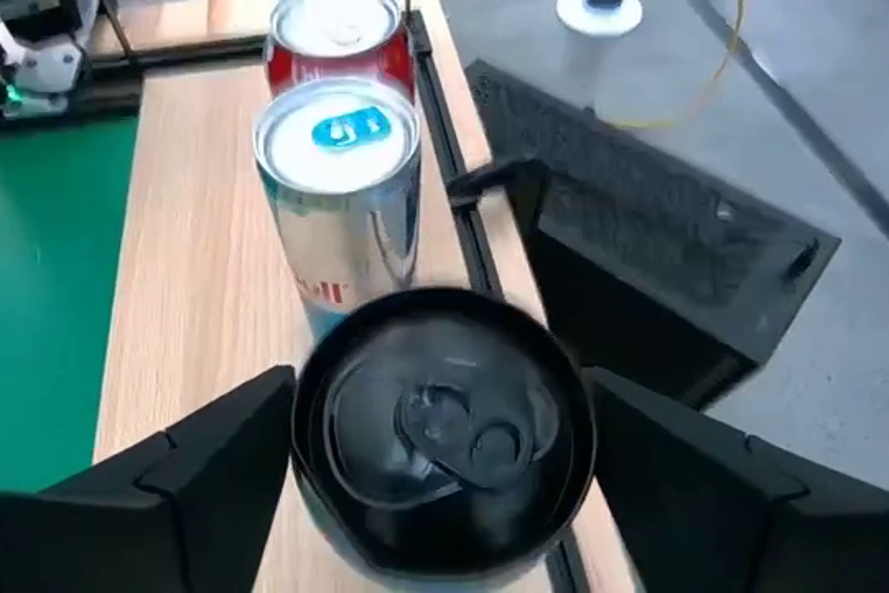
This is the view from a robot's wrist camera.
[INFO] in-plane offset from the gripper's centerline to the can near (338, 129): Left 1.1 inches; up 1.8 inches
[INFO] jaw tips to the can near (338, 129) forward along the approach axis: 3.0 inches
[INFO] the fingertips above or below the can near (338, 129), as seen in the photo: Below
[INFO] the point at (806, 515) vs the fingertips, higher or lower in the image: Lower
